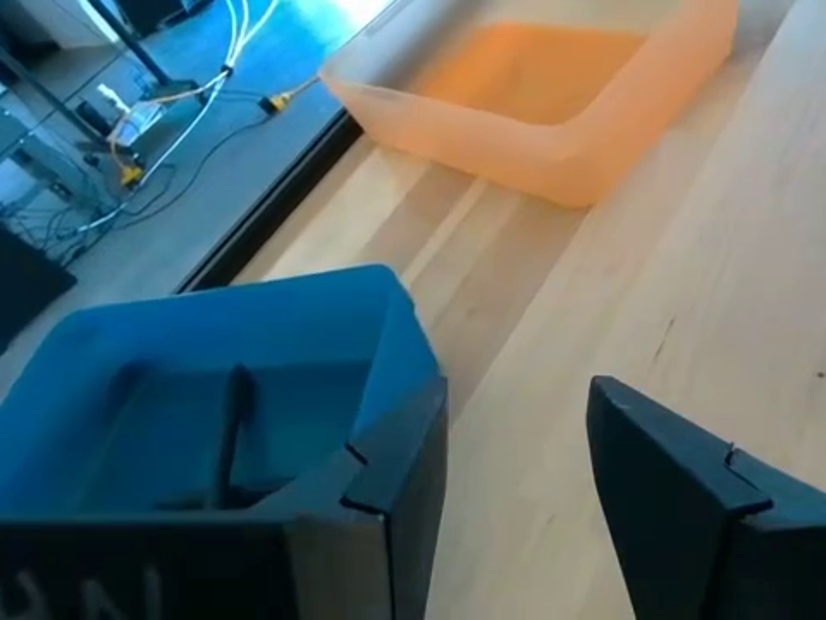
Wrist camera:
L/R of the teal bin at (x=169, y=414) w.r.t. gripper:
left
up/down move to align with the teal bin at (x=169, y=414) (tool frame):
down: 0.127 m
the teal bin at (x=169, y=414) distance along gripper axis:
0.219 m
